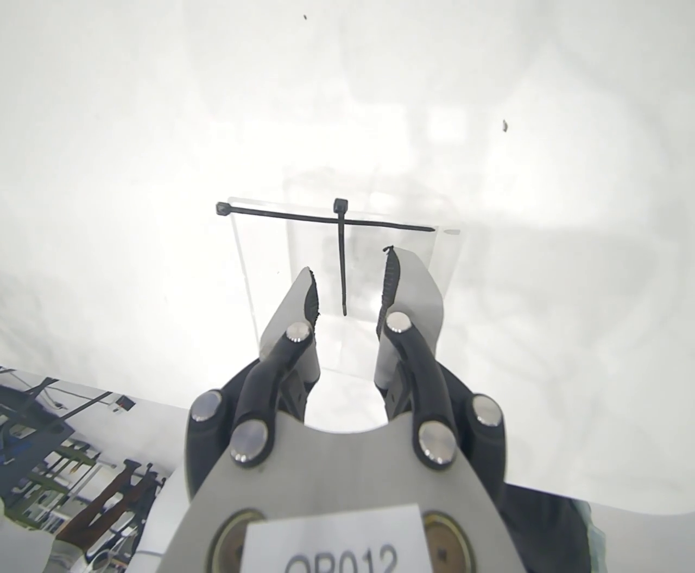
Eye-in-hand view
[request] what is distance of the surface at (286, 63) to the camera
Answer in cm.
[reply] Roughly 9.9 cm.
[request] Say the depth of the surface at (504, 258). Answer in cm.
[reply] Roughly 12.2 cm.
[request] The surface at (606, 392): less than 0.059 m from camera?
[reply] No.
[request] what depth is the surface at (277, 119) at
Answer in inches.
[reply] Roughly 4.4 in.
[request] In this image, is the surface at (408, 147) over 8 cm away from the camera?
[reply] Yes.
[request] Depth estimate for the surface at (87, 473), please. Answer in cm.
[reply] Roughly 269.7 cm.
